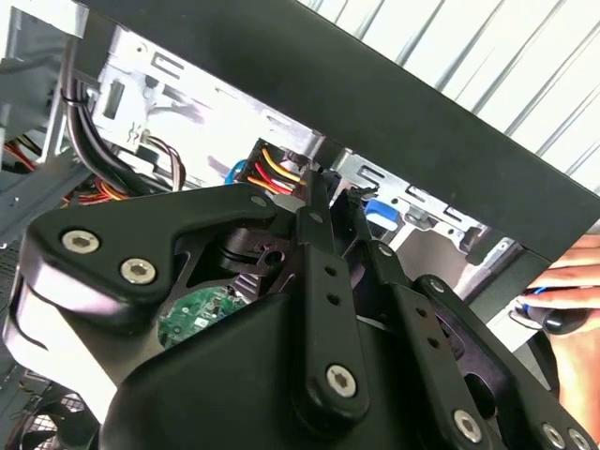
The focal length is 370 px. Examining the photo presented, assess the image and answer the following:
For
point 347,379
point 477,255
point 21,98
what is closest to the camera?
point 347,379

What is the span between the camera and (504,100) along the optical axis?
0.31 metres

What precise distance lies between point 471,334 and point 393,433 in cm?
5.0

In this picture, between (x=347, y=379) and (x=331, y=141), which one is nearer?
(x=347, y=379)

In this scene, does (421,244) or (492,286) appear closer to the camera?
(492,286)

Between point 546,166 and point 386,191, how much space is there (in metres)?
0.07

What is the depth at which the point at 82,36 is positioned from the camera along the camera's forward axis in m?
0.13

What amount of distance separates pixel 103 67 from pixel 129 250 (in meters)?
0.10

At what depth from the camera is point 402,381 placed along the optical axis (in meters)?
0.08

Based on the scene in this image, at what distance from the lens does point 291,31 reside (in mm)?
128

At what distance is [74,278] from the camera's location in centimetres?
6.5

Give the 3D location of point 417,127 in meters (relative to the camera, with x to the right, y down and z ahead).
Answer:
(0.047, -0.037, 0.146)

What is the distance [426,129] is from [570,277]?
29.5cm

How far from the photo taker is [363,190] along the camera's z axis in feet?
0.54

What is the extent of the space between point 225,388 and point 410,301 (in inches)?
2.18

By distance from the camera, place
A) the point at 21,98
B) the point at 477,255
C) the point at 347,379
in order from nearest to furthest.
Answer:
the point at 347,379, the point at 477,255, the point at 21,98

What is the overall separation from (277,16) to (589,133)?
1.110ft

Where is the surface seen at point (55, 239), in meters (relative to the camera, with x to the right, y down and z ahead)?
(-0.045, 0.003, 0.068)

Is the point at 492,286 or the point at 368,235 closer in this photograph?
the point at 368,235

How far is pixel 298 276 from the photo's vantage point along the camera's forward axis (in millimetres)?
91

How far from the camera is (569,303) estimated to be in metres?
0.35

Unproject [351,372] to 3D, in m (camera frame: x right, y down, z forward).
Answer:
(0.009, 0.027, 0.067)

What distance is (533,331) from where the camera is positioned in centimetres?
44.7
